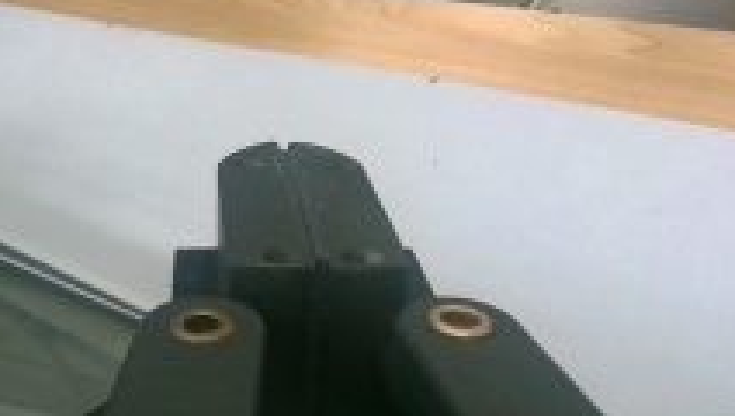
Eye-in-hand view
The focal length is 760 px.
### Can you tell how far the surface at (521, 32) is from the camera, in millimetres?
I'd say 392 mm.

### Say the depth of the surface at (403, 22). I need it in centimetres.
Around 41.6 cm.

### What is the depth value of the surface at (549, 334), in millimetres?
The depth is 227 mm.

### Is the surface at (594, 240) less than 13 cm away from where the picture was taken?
no

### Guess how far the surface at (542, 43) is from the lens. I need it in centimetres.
The depth is 38.3 cm.

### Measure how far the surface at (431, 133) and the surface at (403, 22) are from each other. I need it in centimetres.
Approximately 13.2 cm.

